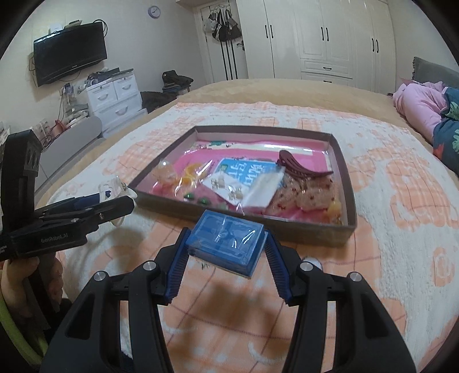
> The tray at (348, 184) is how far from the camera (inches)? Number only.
7.3
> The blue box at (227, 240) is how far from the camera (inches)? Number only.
3.8
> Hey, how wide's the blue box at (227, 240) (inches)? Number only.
1.7
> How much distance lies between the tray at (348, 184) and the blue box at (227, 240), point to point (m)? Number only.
0.183
